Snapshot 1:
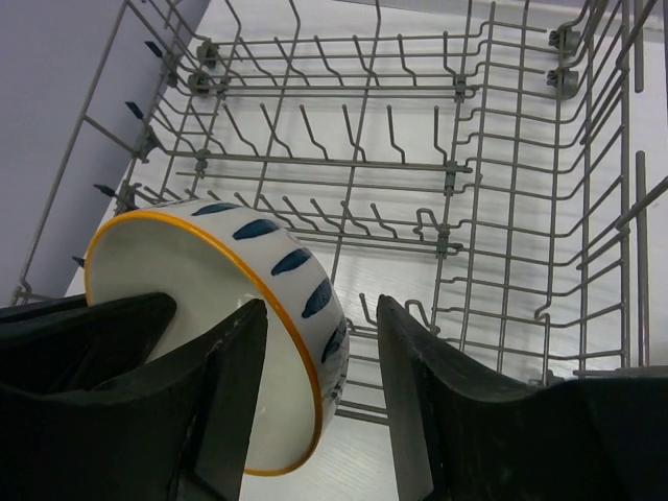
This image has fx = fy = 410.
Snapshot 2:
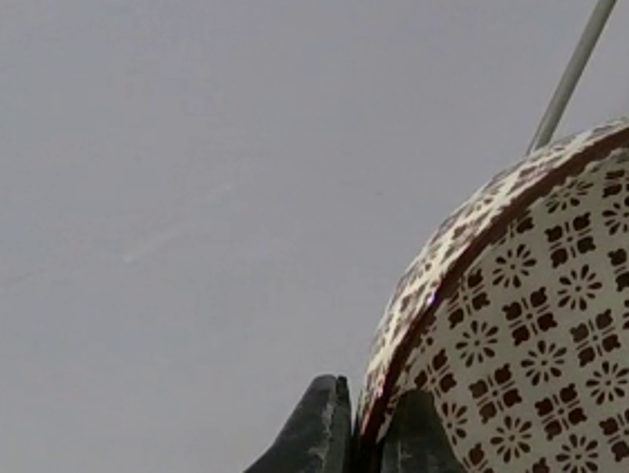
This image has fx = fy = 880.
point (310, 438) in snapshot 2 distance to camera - 11.4 centimeters
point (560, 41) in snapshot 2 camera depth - 36.7 centimeters
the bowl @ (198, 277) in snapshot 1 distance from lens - 18.8 centimeters
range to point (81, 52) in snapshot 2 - 32.0 centimeters
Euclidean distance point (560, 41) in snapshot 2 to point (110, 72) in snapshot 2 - 18.2 centimeters
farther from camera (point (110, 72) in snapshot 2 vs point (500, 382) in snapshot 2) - point (110, 72) in snapshot 2
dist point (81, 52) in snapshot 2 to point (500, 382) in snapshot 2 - 21.2 centimeters
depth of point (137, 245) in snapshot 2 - 35.8 centimeters
